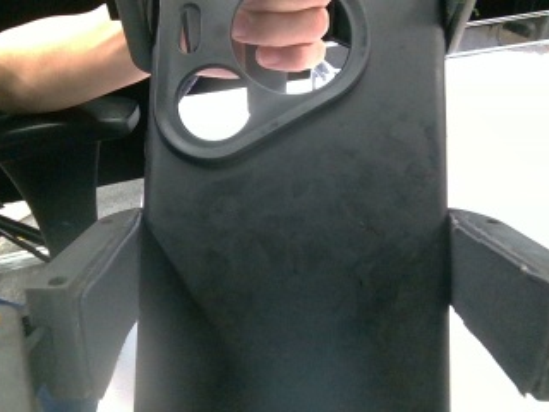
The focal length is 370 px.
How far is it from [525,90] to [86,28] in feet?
1.293

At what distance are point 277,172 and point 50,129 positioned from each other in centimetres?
39.1

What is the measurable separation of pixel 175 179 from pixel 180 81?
2.2 cm

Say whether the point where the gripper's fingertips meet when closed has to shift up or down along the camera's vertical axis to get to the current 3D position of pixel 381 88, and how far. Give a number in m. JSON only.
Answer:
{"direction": "up", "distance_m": 0.032}

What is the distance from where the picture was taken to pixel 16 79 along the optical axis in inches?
13.99

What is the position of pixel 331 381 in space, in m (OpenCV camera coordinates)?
(0.013, 0.039, 0.083)

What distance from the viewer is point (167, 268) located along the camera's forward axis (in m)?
0.082

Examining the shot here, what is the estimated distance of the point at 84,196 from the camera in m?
0.487

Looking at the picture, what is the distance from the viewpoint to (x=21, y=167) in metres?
0.429

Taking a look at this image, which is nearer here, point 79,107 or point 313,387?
point 313,387

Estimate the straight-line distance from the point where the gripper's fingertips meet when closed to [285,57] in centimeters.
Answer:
11.3

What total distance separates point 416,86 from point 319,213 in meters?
0.036

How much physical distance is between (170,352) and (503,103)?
35.8 cm

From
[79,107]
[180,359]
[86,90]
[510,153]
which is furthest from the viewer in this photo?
[79,107]

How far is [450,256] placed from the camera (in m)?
0.085

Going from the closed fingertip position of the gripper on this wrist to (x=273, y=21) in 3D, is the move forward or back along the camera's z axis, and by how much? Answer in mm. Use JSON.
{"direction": "forward", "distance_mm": 60}

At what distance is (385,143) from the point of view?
0.083 metres

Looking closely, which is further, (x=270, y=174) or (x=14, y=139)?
(x=14, y=139)

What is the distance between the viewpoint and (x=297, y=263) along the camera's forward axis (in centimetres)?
8.3

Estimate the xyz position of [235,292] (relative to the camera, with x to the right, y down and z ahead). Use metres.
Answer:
(-0.009, 0.019, 0.082)

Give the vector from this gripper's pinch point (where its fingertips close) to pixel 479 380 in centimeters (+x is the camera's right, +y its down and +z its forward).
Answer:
(8.2, 6.7, 4.6)

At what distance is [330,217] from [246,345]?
1.33 inches

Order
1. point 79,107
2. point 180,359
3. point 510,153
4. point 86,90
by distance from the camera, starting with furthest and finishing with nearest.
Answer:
point 79,107 > point 86,90 > point 510,153 > point 180,359

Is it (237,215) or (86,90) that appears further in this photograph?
(86,90)

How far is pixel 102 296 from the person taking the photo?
0.213ft

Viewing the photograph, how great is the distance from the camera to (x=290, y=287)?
0.082 m

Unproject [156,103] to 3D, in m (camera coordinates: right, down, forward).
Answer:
(-0.026, -0.023, 0.082)
